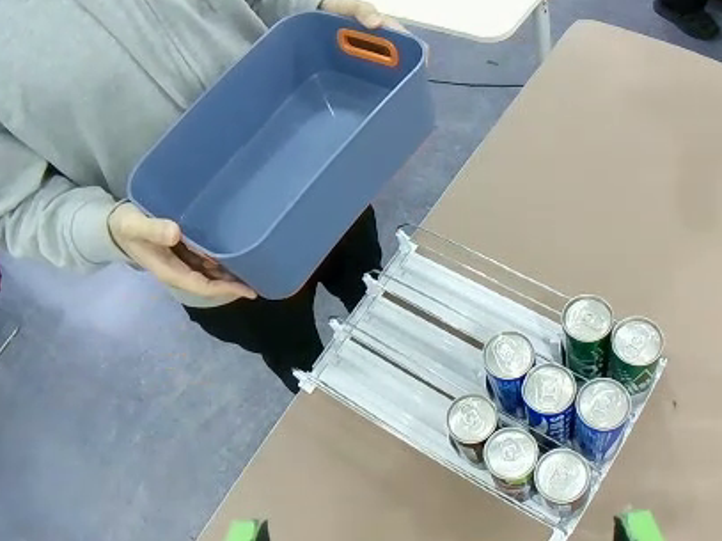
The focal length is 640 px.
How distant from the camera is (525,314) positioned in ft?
2.486

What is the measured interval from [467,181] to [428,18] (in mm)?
404

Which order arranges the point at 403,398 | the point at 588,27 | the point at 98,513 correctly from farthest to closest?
the point at 98,513 > the point at 588,27 > the point at 403,398

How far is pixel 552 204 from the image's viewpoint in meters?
0.827

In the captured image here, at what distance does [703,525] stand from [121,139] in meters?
0.761

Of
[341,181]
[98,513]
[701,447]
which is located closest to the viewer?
[341,181]

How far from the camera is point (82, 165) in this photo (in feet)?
2.194

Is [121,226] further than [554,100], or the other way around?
[554,100]

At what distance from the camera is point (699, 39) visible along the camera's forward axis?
6.804ft

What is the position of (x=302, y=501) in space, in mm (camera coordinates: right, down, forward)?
(-75, 273, 728)

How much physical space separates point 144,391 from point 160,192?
1.465 meters

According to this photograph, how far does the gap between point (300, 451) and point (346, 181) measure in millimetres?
354

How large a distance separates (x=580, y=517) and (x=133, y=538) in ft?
4.946

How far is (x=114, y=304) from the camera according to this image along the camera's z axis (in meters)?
2.174

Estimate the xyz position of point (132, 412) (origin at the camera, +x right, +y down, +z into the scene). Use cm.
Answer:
(-73.9, 43.5, 192.1)

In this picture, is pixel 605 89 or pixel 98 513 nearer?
pixel 605 89

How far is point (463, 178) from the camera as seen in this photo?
0.890m

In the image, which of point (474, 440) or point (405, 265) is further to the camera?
point (405, 265)

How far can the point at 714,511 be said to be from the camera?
0.581m

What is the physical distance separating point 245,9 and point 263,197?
230 mm

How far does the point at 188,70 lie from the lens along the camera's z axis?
0.660 metres

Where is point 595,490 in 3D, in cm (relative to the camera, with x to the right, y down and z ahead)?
(25.0, 23.7, 62.8)

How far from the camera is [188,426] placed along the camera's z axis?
1.837 metres
